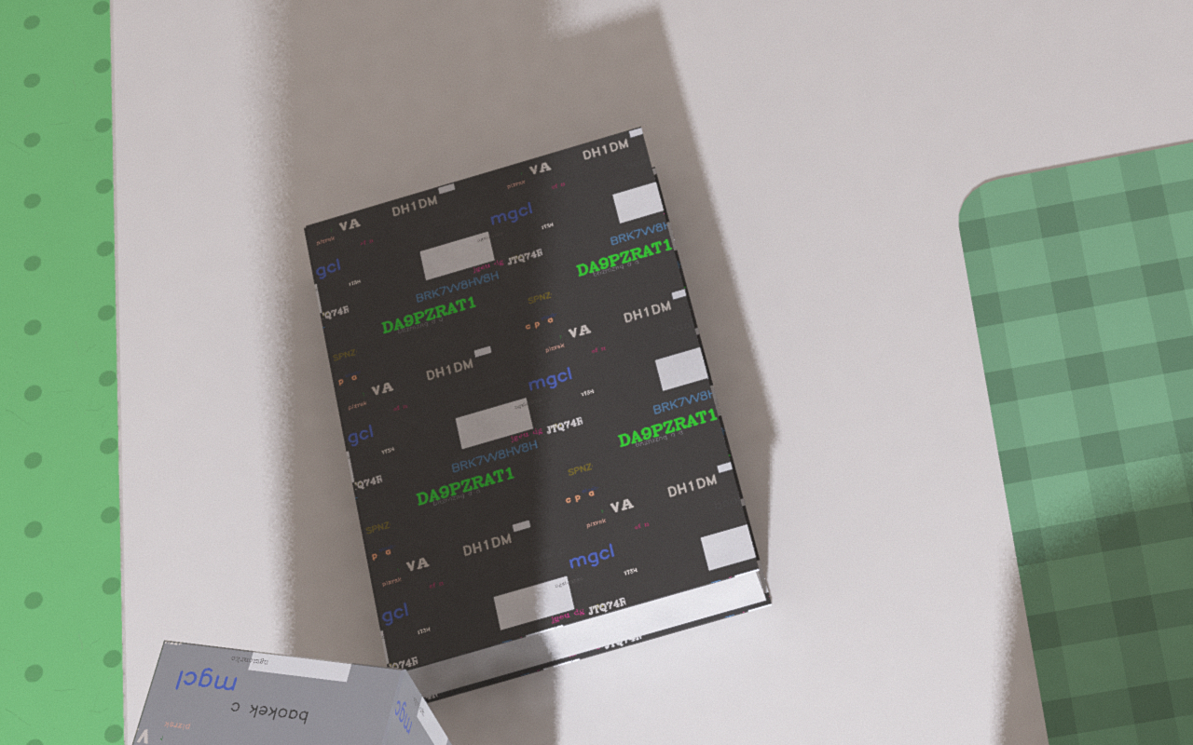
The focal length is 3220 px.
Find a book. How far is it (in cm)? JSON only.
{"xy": [530, 419], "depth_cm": 110.3}
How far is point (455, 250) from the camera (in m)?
1.145
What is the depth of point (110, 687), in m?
1.989
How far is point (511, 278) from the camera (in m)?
1.134
